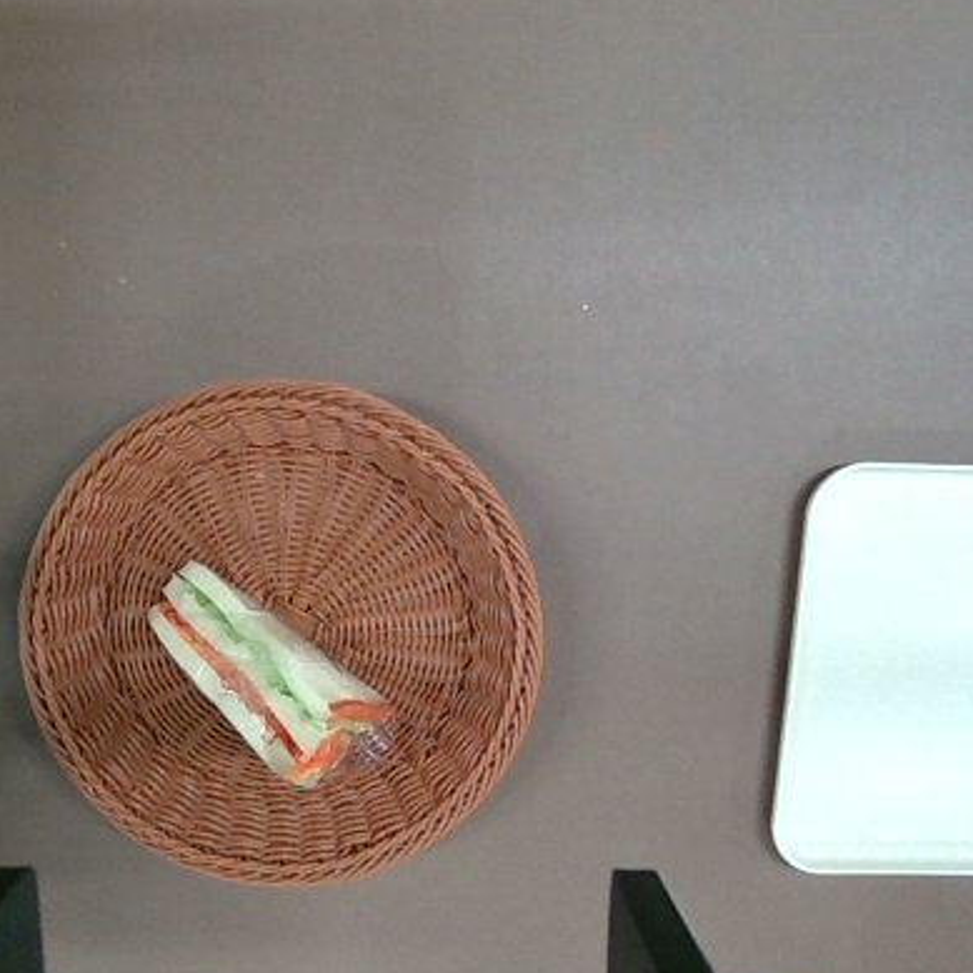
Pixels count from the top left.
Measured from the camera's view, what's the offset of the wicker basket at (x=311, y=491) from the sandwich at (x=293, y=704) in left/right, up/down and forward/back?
right 0.1 cm; up 11.3 cm; forward 7.7 cm
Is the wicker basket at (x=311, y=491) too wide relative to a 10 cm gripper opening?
yes
